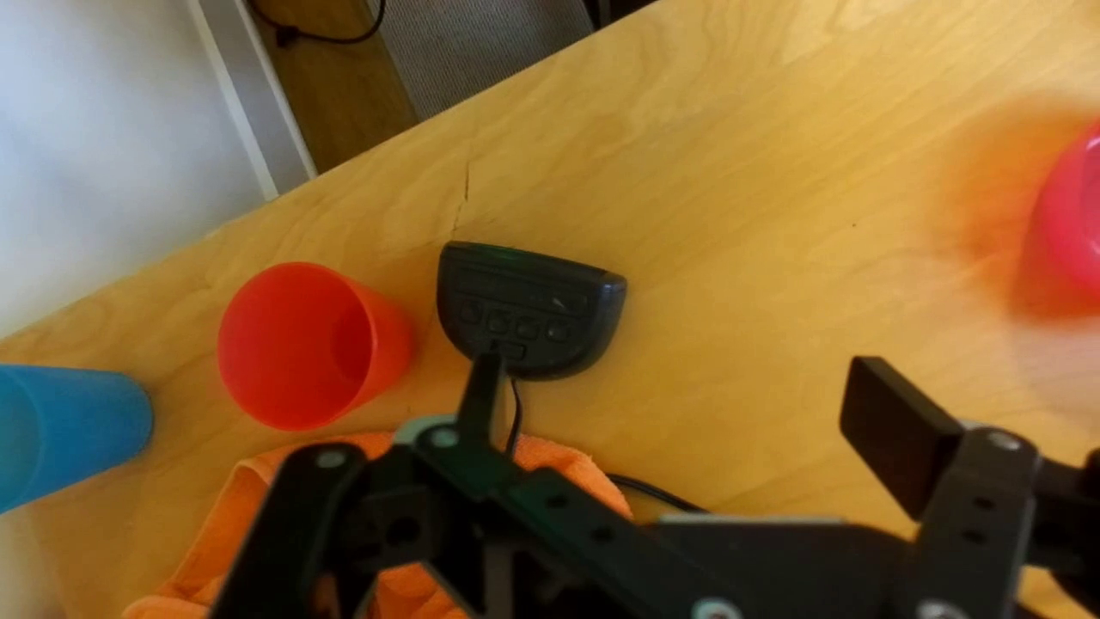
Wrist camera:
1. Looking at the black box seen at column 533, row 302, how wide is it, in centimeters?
6.2 centimeters.
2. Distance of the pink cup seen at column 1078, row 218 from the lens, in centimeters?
29.9 centimeters.
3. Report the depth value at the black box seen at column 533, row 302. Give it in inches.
12.4 inches.
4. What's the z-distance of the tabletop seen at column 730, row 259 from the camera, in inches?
13.6 inches.
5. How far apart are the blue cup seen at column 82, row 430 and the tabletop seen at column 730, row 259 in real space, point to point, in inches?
13.8 inches.
